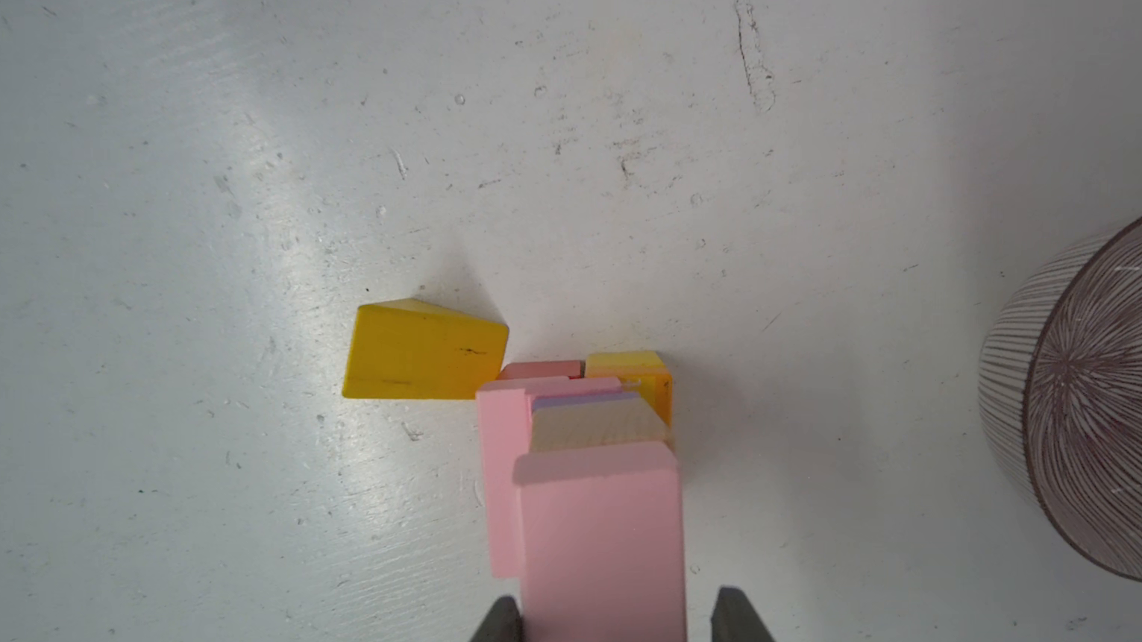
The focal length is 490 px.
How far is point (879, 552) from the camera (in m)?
0.214
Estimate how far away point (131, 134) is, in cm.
18.6
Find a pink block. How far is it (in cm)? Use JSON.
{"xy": [602, 505], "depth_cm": 8.7}
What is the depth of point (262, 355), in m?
0.197
